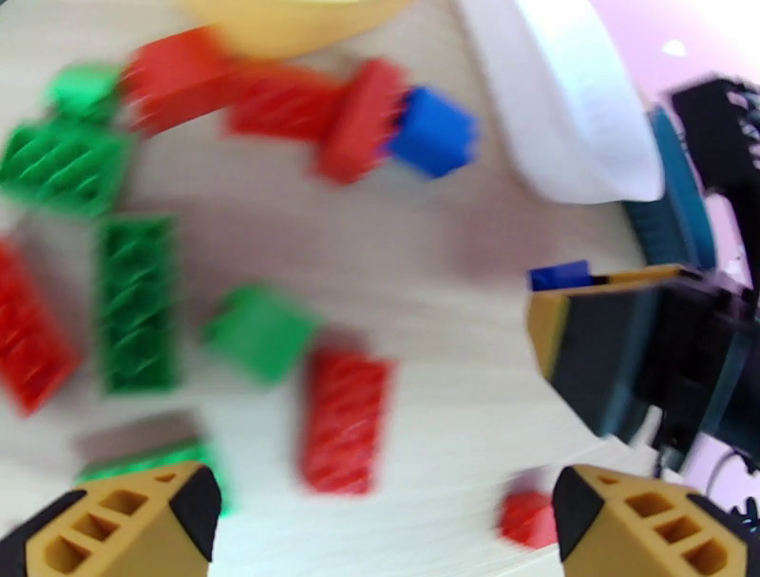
If the robot picked up the yellow container at [256, 28], would it need to carry it left or right to reach the blue brick at [436, 137]?
[a] right
[b] left
[a] right
To head to the blue brick at [436, 137], should the yellow container at [256, 28] move down or up in the image?
[a] down
[b] up
[a] down
As seen in the frame, on which horizontal side of the red lego at [350, 385] are the fingertips?
[a] right
[b] left
[a] right
Up or down in the image: which way must the red lego at [350, 385] move to reach the blue brick at [436, 137]?
[a] down
[b] up
[b] up
Is a 10 centimetres forward movement of the gripper going to undershoot the red lego at [350, 385] with the fingertips?
[a] No
[b] Yes
[a] No
